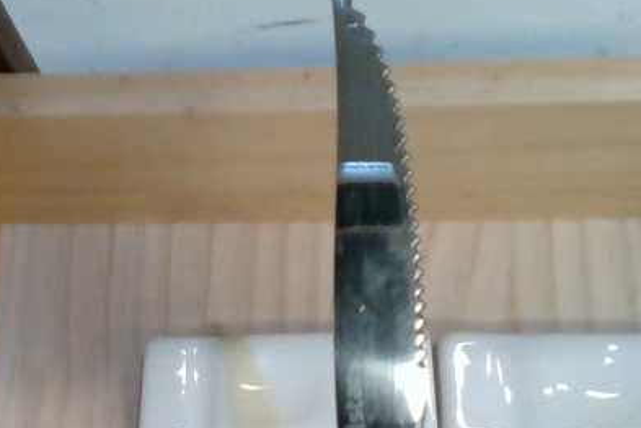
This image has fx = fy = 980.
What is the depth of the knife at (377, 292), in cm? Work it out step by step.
Actual size ≈ 1.4 cm
Edges: (334, 294), (421, 291)
Size in the image = √((421 − 334)² + (294 − 291)²) = 87 px
Distance = focal length × actual size ÷ size in the image = 980 × 1.4 ÷ 87 = 15.8 cm
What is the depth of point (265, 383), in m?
0.359
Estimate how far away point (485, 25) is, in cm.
43.4
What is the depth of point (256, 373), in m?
0.361
